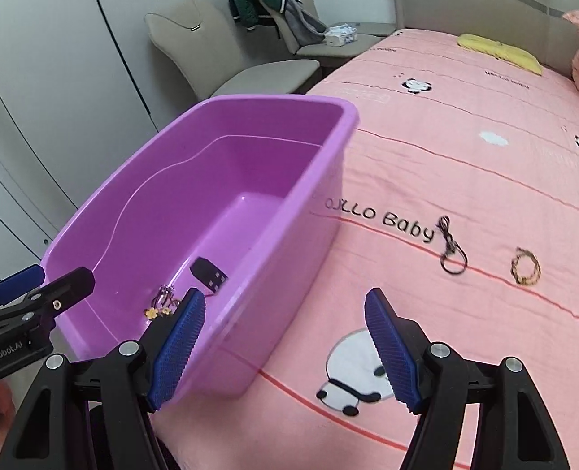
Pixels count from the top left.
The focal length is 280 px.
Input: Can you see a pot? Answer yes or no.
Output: No
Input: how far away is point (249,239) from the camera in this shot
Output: About 42.0 cm
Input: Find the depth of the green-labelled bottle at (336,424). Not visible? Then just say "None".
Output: None
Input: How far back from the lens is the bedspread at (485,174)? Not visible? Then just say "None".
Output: About 41.8 cm
